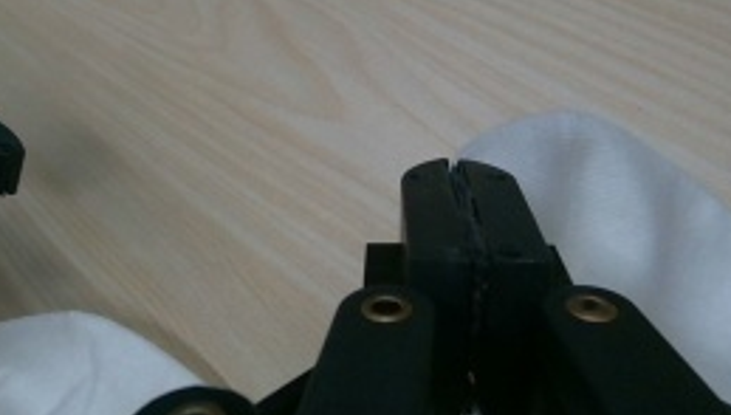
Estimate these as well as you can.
Of the two, the spot at pixel (523, 148) and the spot at pixel (458, 258), the farther is the spot at pixel (523, 148).
The spot at pixel (687, 173) and the spot at pixel (458, 258) sit about 0.117 meters from each other.
For the spot at pixel (721, 77) versus the spot at pixel (481, 249), the deeper object is the spot at pixel (721, 77).
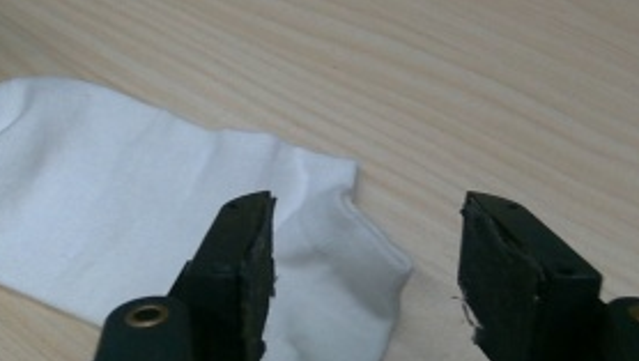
Of the two, the spot at pixel (221, 281) and the spot at pixel (95, 63), the farther is the spot at pixel (95, 63).
The spot at pixel (148, 159) and the spot at pixel (90, 79) sit about 0.051 meters from each other.
For the spot at pixel (148, 159) versus the spot at pixel (591, 60), the deeper object is the spot at pixel (591, 60).
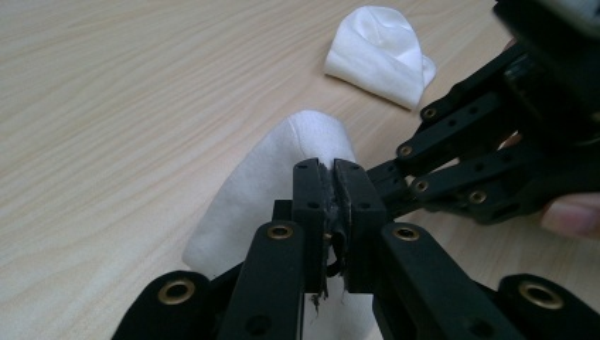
Of the two, the spot at pixel (316, 271) and the spot at pixel (287, 143), the farther is the spot at pixel (287, 143).
The spot at pixel (316, 271) and the spot at pixel (290, 36) sit about 0.262 meters from each other.
For the spot at pixel (85, 250) versus the spot at pixel (220, 119), the deeper object is the spot at pixel (220, 119).
